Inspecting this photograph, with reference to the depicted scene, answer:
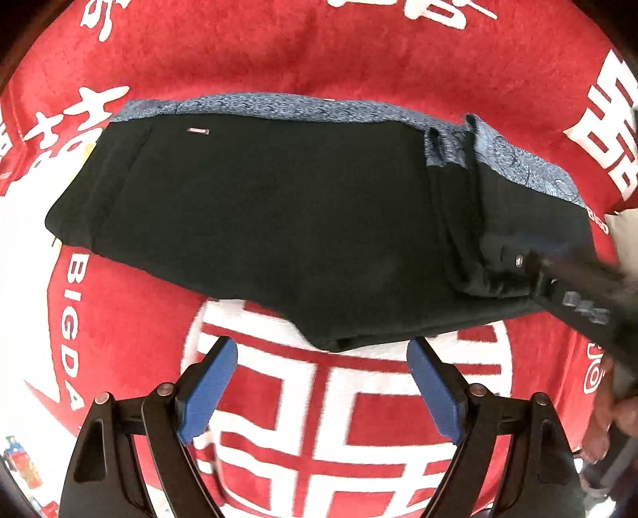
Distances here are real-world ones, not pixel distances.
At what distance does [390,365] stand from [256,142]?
20.4cm

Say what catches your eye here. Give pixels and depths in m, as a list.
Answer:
- folded black pants (279,223): 0.164 m
- red-and-white printed mat (359,60): 0.193 m

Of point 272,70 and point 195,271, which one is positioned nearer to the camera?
point 195,271

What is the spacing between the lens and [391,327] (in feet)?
0.47

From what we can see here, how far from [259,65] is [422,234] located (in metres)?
0.26

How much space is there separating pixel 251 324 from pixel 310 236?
7.5cm

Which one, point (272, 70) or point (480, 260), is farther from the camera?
point (272, 70)

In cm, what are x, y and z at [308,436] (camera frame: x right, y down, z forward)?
(-0.8, 11.2, 14.5)

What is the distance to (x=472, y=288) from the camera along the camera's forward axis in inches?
5.60

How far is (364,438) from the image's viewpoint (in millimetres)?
142

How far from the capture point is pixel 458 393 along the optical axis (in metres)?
0.07

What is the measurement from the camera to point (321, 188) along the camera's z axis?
0.17 metres

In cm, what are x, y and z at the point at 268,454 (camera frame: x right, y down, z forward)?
(-3.8, 13.3, 14.4)

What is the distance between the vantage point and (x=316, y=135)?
192 mm

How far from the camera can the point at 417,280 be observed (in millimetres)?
150

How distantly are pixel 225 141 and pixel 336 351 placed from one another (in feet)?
0.64

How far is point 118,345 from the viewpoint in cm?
15.7
